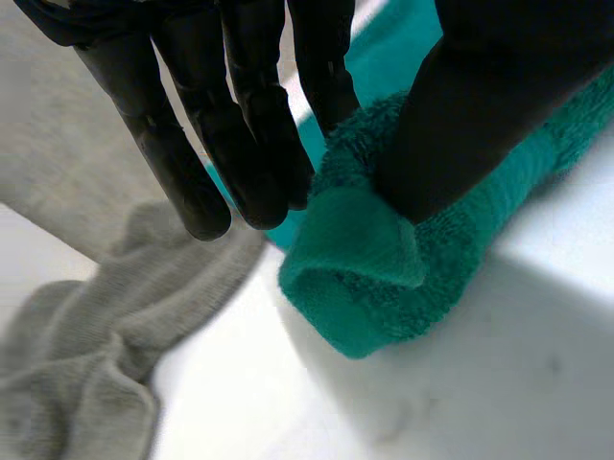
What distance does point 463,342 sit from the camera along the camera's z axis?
133mm

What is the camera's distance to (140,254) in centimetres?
34.6

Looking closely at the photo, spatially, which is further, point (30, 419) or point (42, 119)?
point (42, 119)

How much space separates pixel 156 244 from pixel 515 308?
11.72 inches

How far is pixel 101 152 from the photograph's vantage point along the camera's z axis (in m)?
0.57

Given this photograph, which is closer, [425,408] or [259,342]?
[425,408]

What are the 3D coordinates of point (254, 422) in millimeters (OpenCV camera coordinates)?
(-25, 88, 175)

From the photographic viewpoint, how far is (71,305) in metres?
0.34

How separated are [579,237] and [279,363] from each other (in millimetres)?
140

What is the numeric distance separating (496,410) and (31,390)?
1.051 ft

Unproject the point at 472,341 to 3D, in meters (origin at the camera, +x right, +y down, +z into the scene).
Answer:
(0.058, 0.038, 0.131)

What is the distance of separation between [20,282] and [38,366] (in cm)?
23.5

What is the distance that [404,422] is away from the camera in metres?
0.13

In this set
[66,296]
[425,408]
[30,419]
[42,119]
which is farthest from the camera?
[42,119]

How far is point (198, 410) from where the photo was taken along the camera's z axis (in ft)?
0.68

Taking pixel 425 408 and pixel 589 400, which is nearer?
pixel 589 400

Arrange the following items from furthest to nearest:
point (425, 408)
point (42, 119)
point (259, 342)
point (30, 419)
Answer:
point (42, 119) > point (30, 419) > point (259, 342) > point (425, 408)

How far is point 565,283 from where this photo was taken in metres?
0.12

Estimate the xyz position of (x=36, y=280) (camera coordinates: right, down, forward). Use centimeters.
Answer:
(-35.4, 6.2, 48.7)

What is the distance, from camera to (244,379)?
0.20 m

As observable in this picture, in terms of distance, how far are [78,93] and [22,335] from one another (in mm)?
347

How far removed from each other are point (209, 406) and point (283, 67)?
1.846ft

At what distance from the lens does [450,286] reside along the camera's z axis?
0.430 ft
